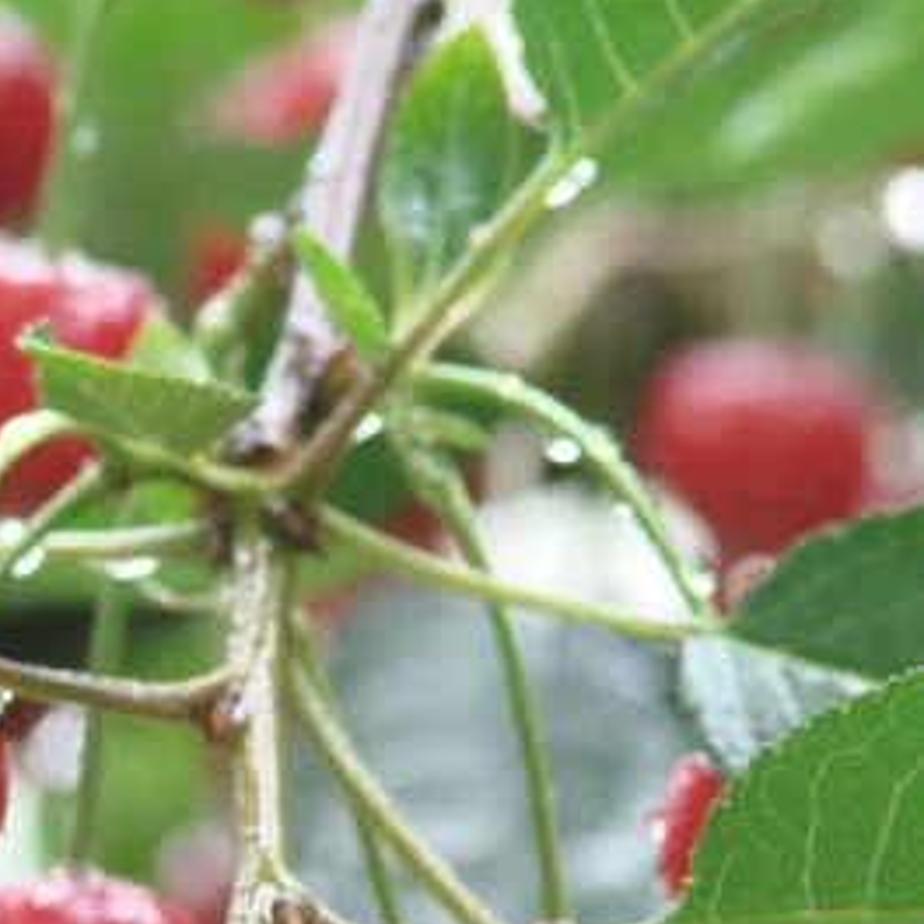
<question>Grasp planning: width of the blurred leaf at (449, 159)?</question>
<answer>The blurred leaf at (449, 159): about 0.9 centimeters.</answer>
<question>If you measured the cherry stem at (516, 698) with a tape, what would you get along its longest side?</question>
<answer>It's about 3.0 centimeters long.</answer>
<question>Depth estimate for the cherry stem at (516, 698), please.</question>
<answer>It's 31.9 centimeters away.</answer>
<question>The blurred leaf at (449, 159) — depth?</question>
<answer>It's roughly 31.7 centimeters from the lens.</answer>
